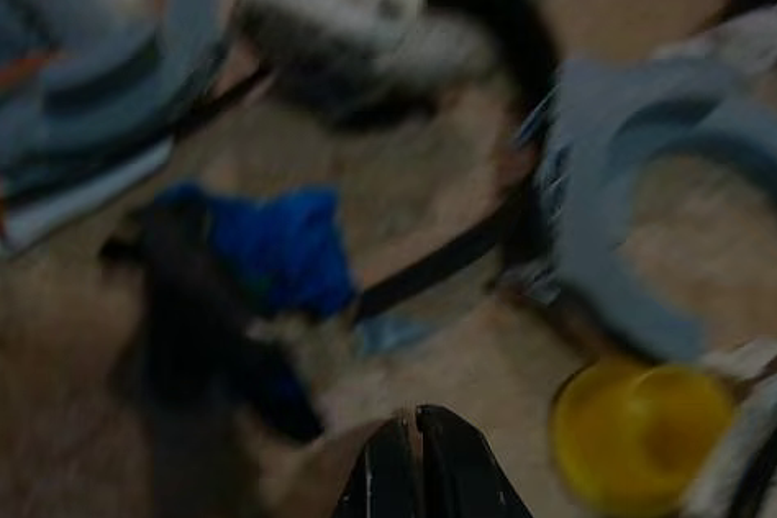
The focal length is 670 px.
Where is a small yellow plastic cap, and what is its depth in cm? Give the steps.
Pixel: (640, 435)
Edges: (585, 502), (669, 366)
Size in pixels = √((669 - 585)² + (502 - 366)²) = 160 px
Actual size ≈ 2.8 cm
Distance = focal length · actual size / size in pixels = 670 · 2.8 / 160 = 11.7 cm
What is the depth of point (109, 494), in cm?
10.7
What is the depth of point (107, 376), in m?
0.112
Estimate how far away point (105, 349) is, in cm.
11.3
